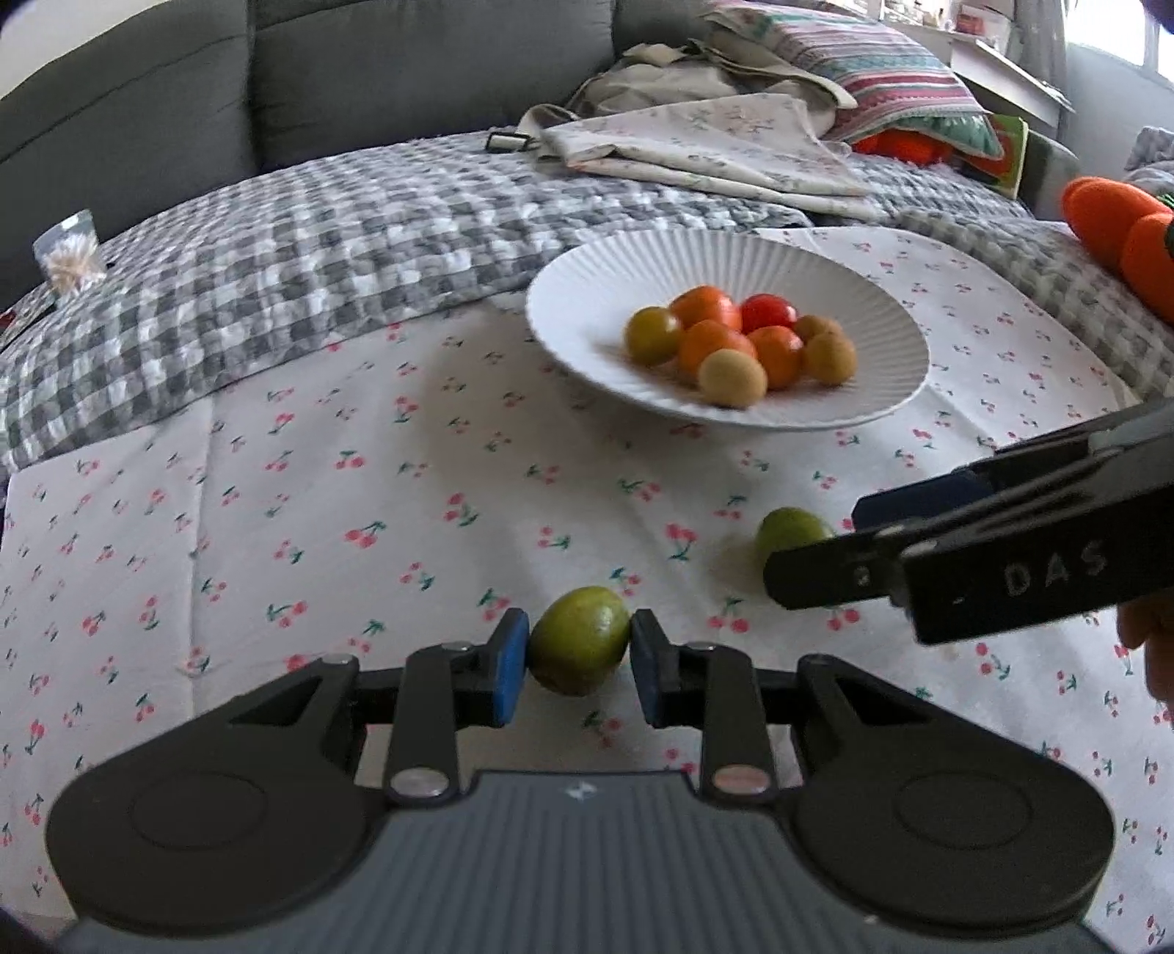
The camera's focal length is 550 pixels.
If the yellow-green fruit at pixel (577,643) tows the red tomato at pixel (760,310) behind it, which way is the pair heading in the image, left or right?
Left
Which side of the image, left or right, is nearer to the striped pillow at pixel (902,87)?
Right
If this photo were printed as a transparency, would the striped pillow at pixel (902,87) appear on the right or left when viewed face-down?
Left
